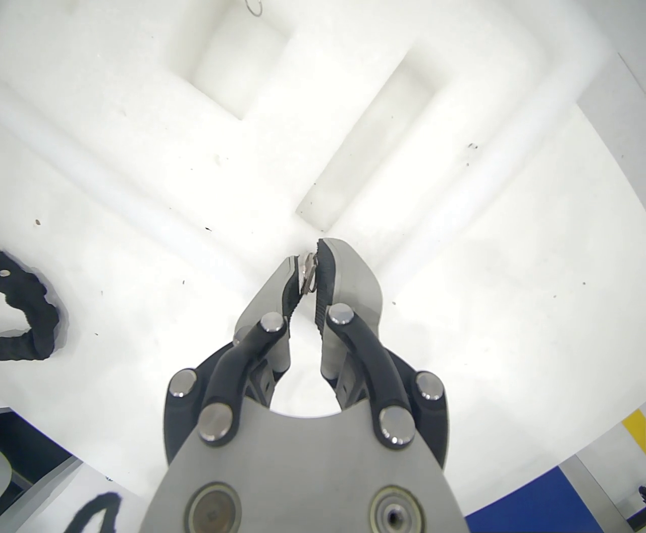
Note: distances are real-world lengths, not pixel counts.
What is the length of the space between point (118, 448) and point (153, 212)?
304 millimetres

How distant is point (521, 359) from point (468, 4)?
9.45 inches

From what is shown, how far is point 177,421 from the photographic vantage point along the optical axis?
0.204ft

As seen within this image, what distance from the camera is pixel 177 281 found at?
7.45 inches

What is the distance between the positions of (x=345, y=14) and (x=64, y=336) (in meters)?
0.340

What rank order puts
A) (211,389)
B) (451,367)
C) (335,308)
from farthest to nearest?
(451,367) → (335,308) → (211,389)

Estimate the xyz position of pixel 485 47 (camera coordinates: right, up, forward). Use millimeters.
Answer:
(78, 95, 101)

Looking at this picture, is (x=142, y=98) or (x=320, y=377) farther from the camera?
(x=320, y=377)

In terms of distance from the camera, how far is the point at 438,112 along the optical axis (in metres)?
0.112

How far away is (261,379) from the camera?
78mm

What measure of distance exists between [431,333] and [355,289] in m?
0.126

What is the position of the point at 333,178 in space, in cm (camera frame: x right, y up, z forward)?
(0.9, 4.1, 12.7)

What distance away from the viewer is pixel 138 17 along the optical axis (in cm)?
10.8

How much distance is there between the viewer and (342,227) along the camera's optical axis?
13.4cm

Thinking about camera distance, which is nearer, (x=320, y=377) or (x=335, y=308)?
(x=335, y=308)

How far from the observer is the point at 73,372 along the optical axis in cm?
23.3

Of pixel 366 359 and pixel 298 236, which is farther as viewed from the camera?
pixel 298 236

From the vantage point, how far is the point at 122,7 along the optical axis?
106 mm

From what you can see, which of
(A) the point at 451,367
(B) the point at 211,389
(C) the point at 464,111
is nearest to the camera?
(B) the point at 211,389

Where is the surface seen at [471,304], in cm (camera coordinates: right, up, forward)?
(11.7, -3.7, 17.5)

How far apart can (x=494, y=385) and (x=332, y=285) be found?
0.667ft

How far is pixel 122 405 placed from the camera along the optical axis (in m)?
0.240

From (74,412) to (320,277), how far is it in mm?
360
